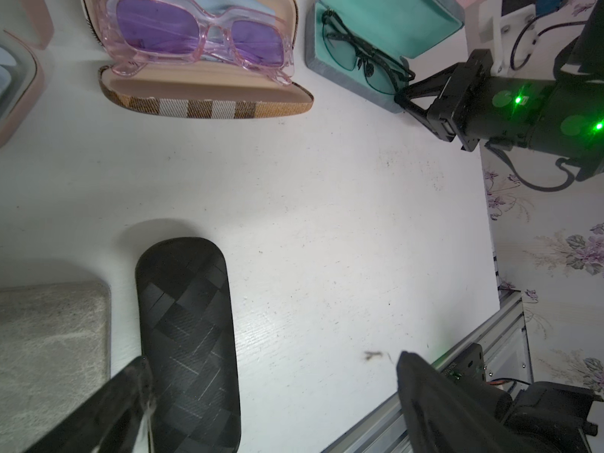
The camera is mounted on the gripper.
Question: Does the TCP fall short of the closed black woven case near (186, 334) after 1.6 in along its heading?
Answer: Yes.

Question: Please report the left/right offset of the closed black woven case near (186, 334) from the gripper.
Answer: 2.4 in to the left.

